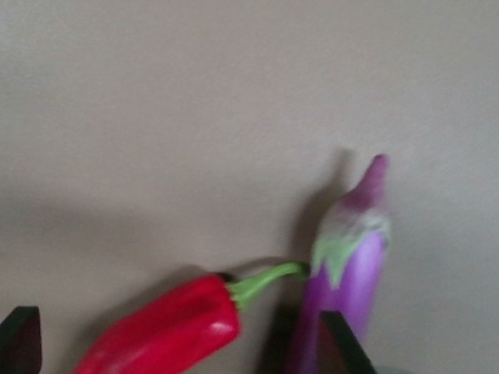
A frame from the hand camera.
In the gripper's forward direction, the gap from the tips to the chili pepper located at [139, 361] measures 56 millimetres.
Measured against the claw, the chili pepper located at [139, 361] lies left.
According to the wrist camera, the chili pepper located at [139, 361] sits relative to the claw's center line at 39 millimetres down.
